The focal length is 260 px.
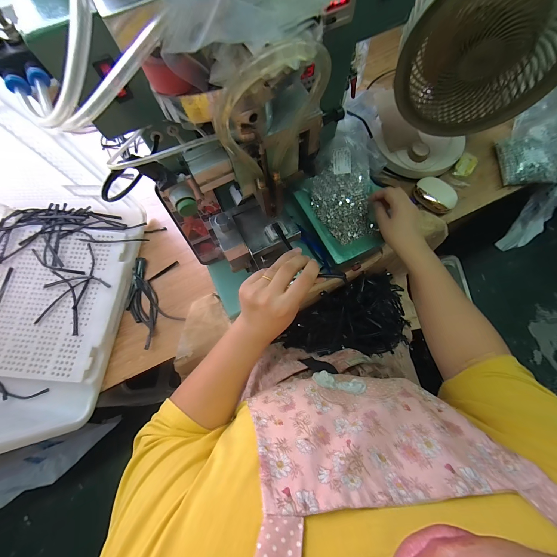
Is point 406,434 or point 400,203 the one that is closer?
point 406,434

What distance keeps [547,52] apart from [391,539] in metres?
0.597

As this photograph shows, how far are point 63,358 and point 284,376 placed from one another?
391 millimetres

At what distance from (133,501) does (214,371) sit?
14.0 centimetres

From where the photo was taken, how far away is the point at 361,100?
608 millimetres

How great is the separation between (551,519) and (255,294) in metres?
0.281

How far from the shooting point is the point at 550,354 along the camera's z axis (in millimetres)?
1173

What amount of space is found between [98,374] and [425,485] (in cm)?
50.9

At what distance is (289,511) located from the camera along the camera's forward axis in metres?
0.183

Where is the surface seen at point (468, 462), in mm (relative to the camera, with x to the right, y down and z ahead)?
(160, 155, 215)

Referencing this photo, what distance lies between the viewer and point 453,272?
38.53 inches

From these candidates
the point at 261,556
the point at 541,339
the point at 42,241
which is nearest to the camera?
the point at 261,556

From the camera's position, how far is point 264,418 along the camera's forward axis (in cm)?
27.0

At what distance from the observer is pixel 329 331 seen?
1.802ft

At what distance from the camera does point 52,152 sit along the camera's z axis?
42.0cm

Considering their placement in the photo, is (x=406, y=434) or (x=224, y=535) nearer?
(x=224, y=535)

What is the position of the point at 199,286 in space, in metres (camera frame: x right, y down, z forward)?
(-0.163, 0.017, 0.525)

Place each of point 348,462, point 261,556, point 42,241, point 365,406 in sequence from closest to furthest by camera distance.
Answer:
1. point 261,556
2. point 348,462
3. point 365,406
4. point 42,241

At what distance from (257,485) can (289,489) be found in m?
0.025

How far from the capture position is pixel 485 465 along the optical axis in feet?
0.718

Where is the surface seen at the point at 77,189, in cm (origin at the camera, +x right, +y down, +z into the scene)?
(-39.6, -17.6, 50.3)

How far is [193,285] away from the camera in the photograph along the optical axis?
0.525 m

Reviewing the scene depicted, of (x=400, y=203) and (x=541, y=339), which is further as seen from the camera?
(x=541, y=339)
